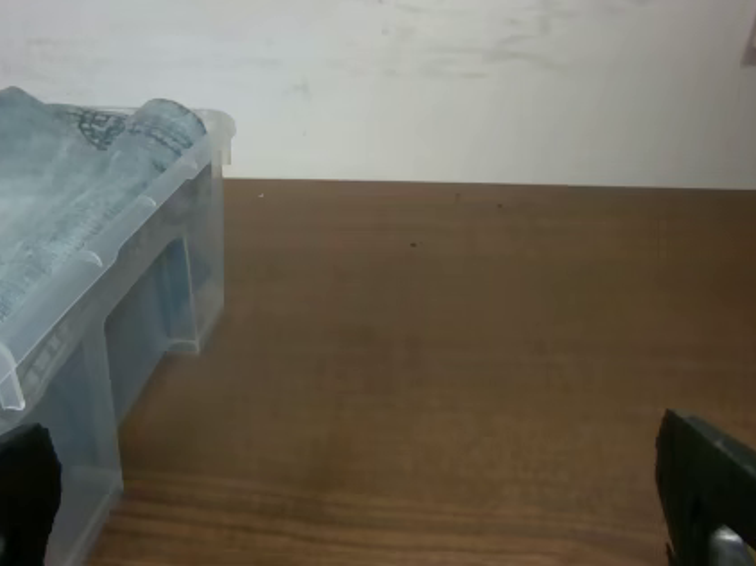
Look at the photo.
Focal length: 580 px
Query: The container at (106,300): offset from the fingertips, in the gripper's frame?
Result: left: 3.7in, down: 2.0in, forward: 5.3in
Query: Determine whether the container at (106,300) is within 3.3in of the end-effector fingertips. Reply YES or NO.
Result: NO
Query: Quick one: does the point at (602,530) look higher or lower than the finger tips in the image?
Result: lower
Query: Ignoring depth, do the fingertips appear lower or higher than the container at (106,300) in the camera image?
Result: lower
